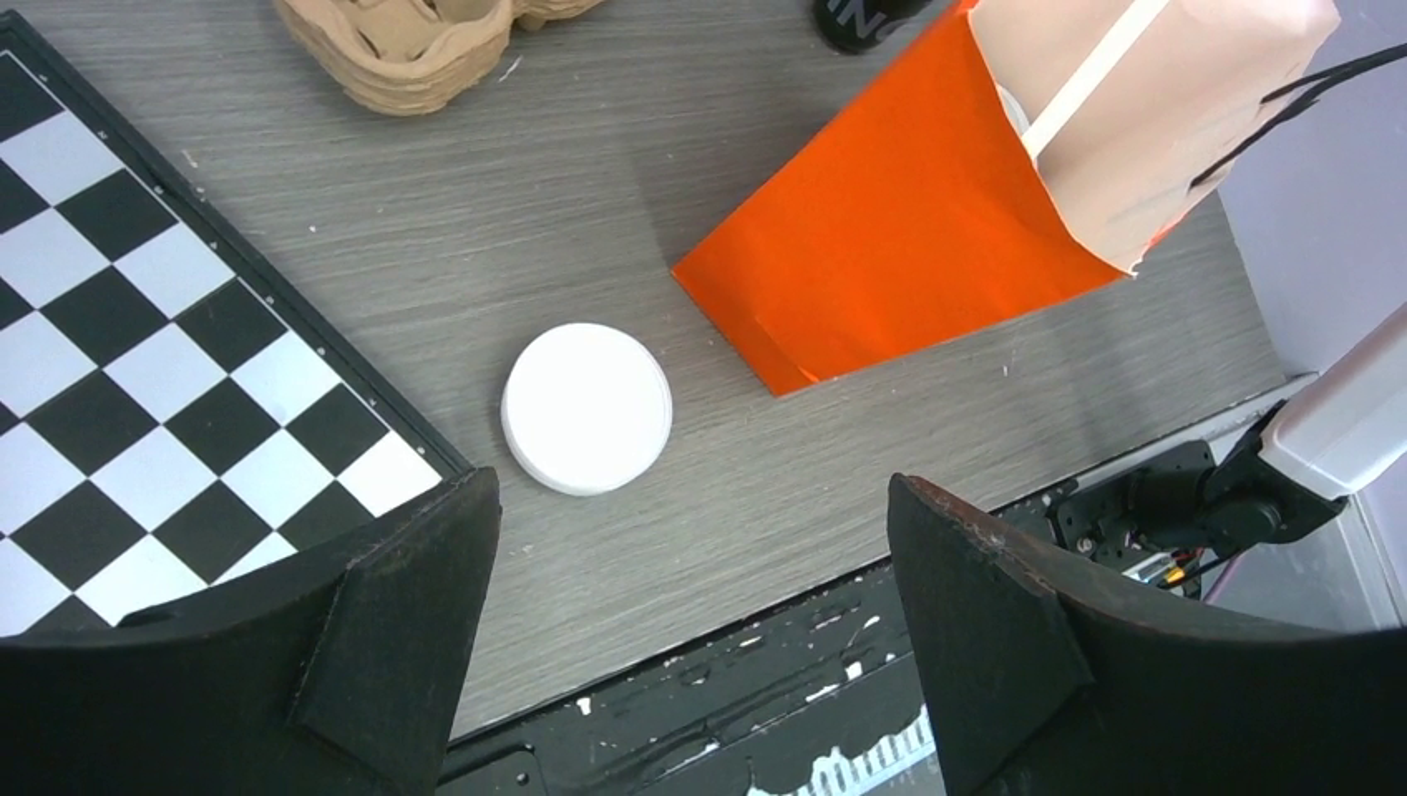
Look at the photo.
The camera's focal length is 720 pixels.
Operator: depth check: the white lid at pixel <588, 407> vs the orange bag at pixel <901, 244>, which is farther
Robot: the white lid
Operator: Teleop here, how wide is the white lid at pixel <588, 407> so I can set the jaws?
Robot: 9.1 cm
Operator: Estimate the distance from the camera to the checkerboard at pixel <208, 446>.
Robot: 33.9 cm
